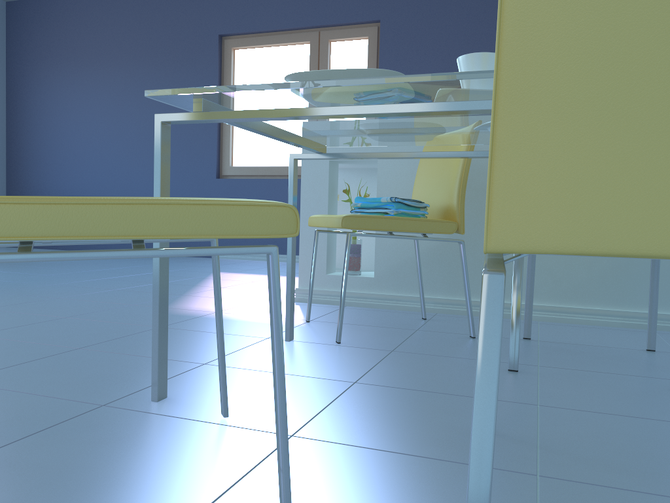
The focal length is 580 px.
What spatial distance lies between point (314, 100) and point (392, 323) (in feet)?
3.90

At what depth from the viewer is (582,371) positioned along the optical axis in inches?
57.7

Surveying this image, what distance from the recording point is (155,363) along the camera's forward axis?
1.12 meters

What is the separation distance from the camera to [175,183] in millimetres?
5323

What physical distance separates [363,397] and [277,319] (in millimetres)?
573

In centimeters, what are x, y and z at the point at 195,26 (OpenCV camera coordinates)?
(-125, -201, 519)

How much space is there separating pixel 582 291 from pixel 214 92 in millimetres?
1684

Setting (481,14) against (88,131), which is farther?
(88,131)

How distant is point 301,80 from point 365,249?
1.85 meters

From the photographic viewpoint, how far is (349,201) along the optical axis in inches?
99.6

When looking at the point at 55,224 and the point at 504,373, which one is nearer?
the point at 55,224

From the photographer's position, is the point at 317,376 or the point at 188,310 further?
the point at 188,310

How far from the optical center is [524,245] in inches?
22.9

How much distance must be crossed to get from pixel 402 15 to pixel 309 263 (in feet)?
9.39

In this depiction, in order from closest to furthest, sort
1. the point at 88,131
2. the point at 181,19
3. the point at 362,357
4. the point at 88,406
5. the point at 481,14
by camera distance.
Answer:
the point at 88,406 < the point at 362,357 < the point at 481,14 < the point at 181,19 < the point at 88,131

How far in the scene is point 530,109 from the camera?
1.89 ft

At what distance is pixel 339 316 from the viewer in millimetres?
1713

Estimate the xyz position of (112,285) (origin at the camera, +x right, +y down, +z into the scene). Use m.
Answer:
(-1.14, 0.18, 2.97)

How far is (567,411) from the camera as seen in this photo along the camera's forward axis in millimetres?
1138

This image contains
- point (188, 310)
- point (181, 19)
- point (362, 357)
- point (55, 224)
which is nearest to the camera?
point (55, 224)

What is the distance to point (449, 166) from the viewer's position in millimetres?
1916

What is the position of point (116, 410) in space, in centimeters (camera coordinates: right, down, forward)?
(-40, 29, 107)

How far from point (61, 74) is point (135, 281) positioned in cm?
356
